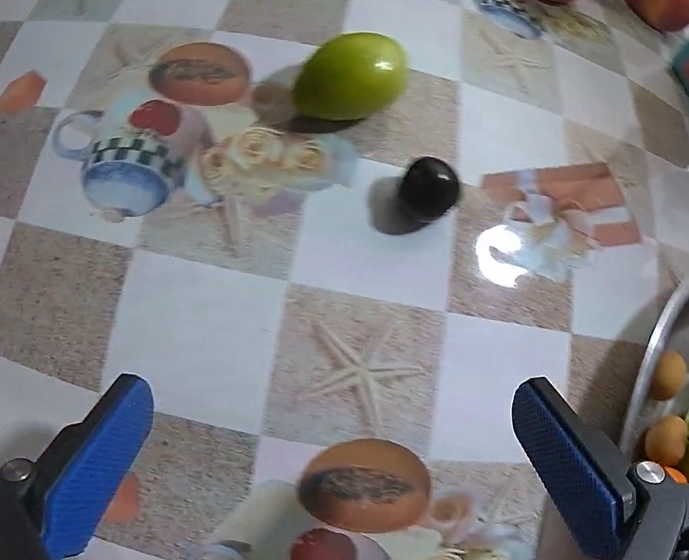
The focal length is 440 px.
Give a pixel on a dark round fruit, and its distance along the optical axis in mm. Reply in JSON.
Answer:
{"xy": [430, 191], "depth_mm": 169}

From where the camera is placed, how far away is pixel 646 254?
0.205m

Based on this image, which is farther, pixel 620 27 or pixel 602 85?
pixel 620 27

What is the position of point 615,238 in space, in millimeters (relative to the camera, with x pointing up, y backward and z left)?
(20, -204, -149)

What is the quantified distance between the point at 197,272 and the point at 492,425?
0.458 ft

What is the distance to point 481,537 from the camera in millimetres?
160

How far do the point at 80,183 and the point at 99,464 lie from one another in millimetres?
141

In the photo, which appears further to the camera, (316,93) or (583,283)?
(583,283)

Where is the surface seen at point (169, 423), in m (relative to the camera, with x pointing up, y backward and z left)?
(-0.057, -0.153, 0.067)

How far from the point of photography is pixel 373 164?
0.626 ft

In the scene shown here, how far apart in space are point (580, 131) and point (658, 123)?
0.298ft

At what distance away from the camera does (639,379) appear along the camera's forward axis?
0.153 metres

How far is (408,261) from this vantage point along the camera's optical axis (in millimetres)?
183

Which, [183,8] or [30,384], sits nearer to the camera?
[30,384]

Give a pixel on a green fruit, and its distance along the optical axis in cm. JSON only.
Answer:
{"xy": [350, 76], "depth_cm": 16.5}

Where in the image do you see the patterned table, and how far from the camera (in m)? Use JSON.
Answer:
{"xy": [195, 333], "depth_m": 0.163}

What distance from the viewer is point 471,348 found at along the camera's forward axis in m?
0.179

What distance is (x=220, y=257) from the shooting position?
17.1 centimetres

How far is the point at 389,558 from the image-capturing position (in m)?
0.153

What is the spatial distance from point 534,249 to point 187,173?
6.44 inches
